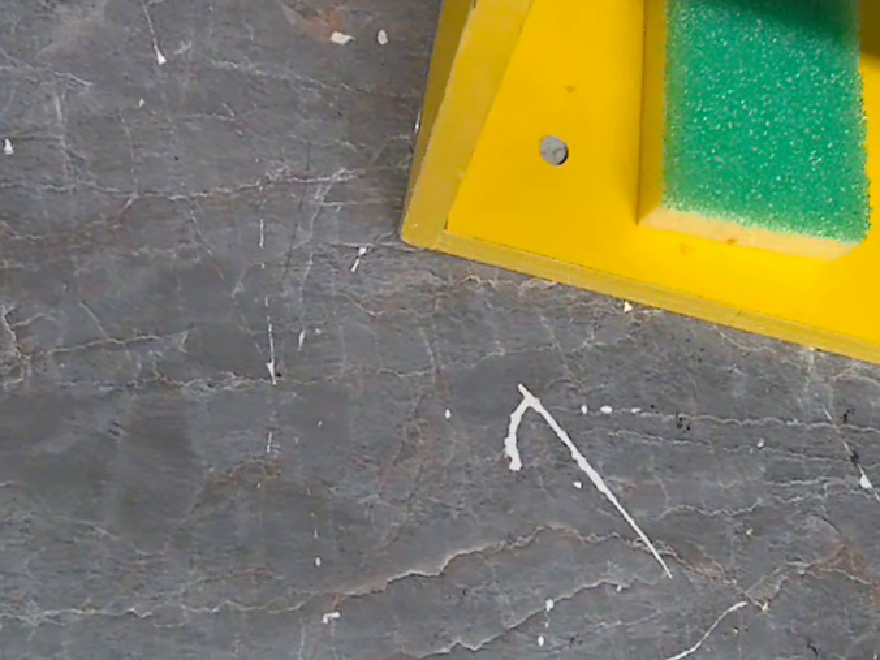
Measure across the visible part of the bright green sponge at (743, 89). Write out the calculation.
Actual size ≈ 7.1 cm
Edges: (643, 86), (863, 93)
Apparent size = √((863 - 643)² + (93 - 86)²) = 220 px
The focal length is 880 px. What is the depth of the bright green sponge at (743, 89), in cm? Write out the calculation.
Depth = focal length · actual size / apparent size = 880 · 7.1 / 220 = 28.4 cm
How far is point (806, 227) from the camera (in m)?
0.270
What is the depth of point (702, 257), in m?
0.281
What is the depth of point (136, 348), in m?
0.251
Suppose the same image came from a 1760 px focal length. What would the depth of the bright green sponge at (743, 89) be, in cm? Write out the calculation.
Depth = focal length · actual size / apparent size = 1760 · 7.1 / 220 = 56.8 cm
